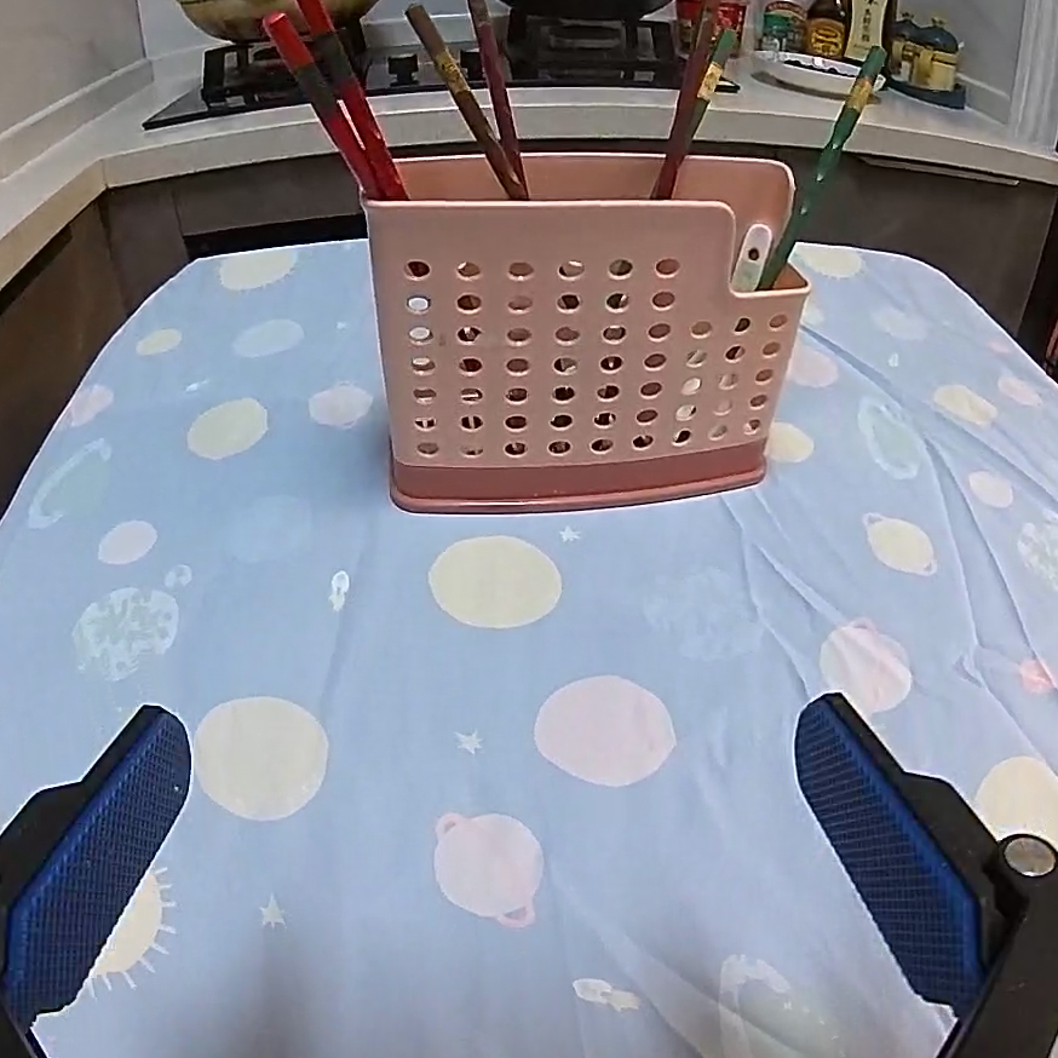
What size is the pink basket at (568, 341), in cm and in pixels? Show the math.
Real size ≈ 15.9 cm
Edges: (584, 154), (594, 506)
Apparent size = √((594 - 584)² + (506 - 154)²) = 352 px
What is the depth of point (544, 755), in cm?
24.6
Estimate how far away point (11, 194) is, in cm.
64.9
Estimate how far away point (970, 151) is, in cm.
76.6
